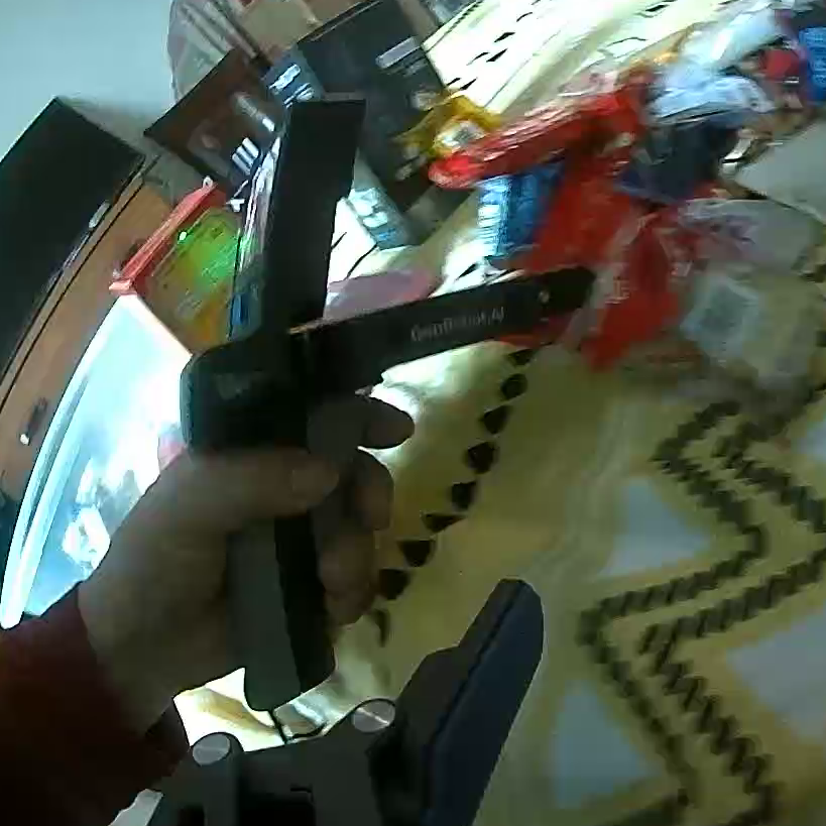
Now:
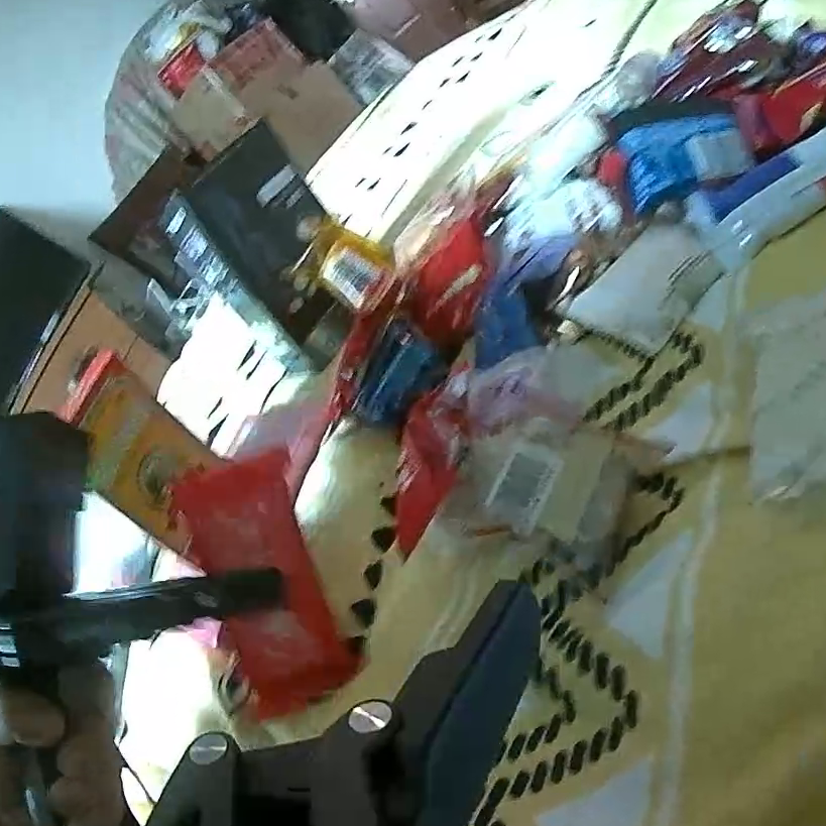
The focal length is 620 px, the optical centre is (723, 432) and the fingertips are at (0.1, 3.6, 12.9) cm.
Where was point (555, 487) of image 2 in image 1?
[754, 322]
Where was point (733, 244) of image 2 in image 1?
out of view
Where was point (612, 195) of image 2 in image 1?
[781, 88]
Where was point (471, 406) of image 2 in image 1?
[699, 234]
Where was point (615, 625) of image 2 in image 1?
[817, 458]
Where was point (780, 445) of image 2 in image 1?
out of view
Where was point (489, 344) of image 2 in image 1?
[655, 199]
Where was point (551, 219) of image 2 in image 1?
[708, 104]
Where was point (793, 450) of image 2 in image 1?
out of view
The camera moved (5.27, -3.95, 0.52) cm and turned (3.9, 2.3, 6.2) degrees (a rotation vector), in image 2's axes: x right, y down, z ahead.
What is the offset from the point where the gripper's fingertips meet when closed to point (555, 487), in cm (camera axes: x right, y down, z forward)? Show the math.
Match in image 1: (754, 322)
Lens distortion: small
Without the rotation = (754, 322) rotated by (-3.9, -2.3, -6.2) degrees = (719, 364)
Parallax in x = 719 - 555 = 164 px
Pixels from centre = 719 - 723 = -4 px
Depth = (focal length * move right - pixels from centre * move ahead) / parallax = (620 * 5.27 - (-4) * 0.52) / 164 = (3267.4 - (-2.08)) / 164 = 3269.48 / 164 = 19.9 cm
Right of the camera ≈ -5.6 cm
Down from the camera ≈ 1.8 cm
From the fingertips = (right, down, depth) - fingertips = (-5.6, 1.8, 19.9) - (0.1, 3.6, 12.9) = (-5.7, -1.8, 7.0) cm
Would closing now pinch that exact spot? no
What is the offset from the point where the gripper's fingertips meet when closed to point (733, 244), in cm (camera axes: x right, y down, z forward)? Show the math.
Match in image 1: out of view, so can't triangulate
Depth ≈ 25.8 cm
Right of the camera ≈ 0.4 cm
Down from the camera ≈ -8.1 cm
From the fingertips = (right, down, depth) - fingertips = (0.4, -8.1, 25.8) - (0.1, 3.6, 12.9) = (0.3, -11.7, 12.9) cm
Would closing now pinch that exact spot? no
